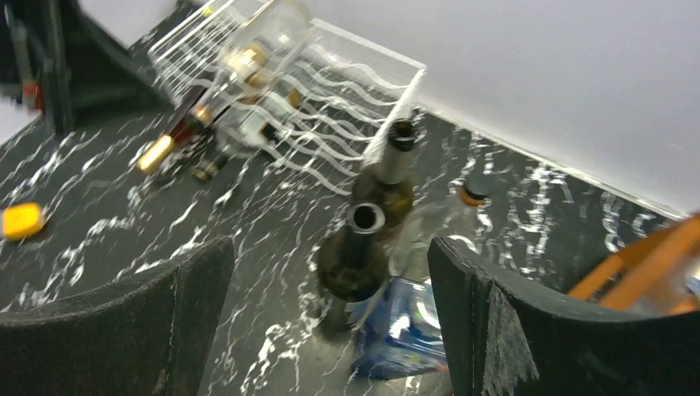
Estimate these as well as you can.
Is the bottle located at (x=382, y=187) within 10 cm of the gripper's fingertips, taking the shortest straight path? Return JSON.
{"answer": false}
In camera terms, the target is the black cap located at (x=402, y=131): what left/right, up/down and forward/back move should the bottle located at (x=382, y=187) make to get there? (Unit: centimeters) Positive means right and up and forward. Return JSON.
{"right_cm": 1.2, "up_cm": 4.7, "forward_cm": -6.0}
